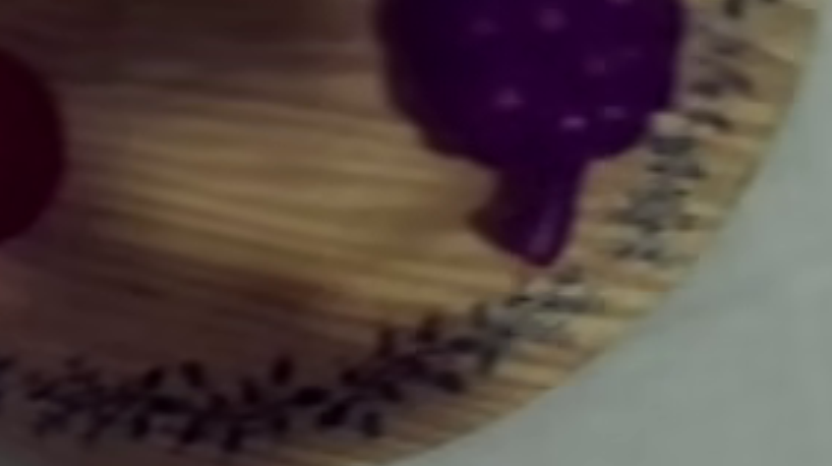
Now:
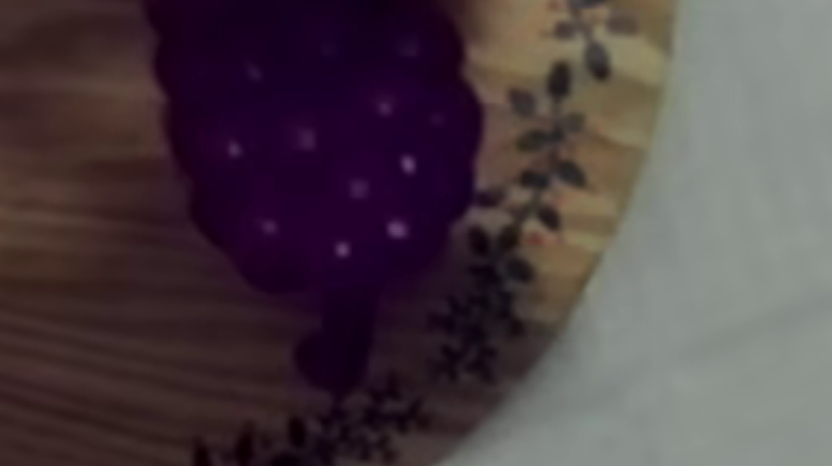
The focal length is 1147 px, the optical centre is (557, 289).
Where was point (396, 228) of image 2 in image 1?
[614, 113]
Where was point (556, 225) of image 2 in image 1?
[725, 129]
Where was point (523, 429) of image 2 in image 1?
[680, 322]
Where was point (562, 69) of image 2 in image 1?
out of view
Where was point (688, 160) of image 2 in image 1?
[831, 85]
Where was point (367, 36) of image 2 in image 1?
out of view
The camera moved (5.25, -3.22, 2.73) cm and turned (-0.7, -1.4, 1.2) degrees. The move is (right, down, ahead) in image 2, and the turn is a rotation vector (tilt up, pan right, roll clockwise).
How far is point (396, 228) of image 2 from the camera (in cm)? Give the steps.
Same point in image 1: (614, 113)
Lens distortion: small
With the camera's turn undone = (614, 113) rotated by (0.7, 1.4, -1.2) degrees = (638, 97)
Parallax in x = 638 - 396 = 242 px
Pixels from centre = 638 - 557 = 81 px
Depth = (focal length * move right - pixels from centre * move ahead) / parallax = (1147 * 5.25 - 81 * 2.73) / 242 = (6021.75 - 221.13) / 242 = 5800.62 / 242 = 24.0 cm
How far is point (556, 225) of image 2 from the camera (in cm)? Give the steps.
Same point in image 1: (725, 129)
Lens distortion: small
With the camera's turn undone = (725, 129) rotated by (0.7, 1.4, -1.2) degrees = (751, 110)
Parallax in x = 751 - 556 = 195 px
Pixels from centre = 751 - 557 = 194 px
Depth = (focal length * move right - pixels from centre * move ahead) / parallax = (1147 * 5.25 - 194 * 2.73) / 195 = (6021.75 - 529.62) / 195 = 5492.13 / 195 = 28.2 cm
